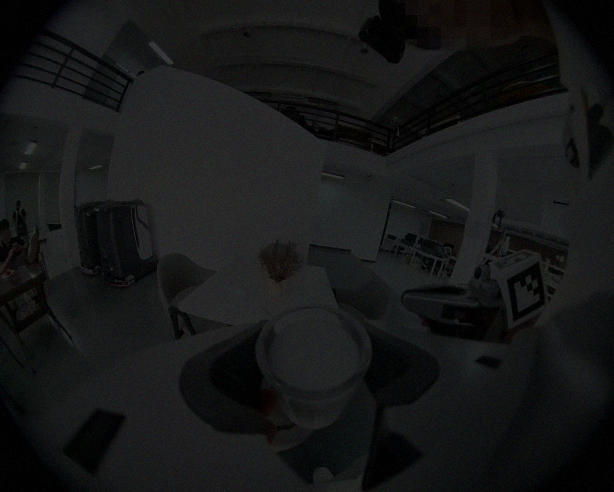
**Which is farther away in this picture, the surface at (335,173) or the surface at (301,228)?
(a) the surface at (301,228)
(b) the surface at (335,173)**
b

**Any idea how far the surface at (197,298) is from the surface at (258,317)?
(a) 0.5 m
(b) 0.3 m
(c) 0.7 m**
b

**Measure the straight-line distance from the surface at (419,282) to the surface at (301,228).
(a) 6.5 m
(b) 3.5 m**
b

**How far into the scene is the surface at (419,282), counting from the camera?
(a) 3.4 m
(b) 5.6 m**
a

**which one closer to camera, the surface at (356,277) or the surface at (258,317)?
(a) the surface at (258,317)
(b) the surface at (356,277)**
a

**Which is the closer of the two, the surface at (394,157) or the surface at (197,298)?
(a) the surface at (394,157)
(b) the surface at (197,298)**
b

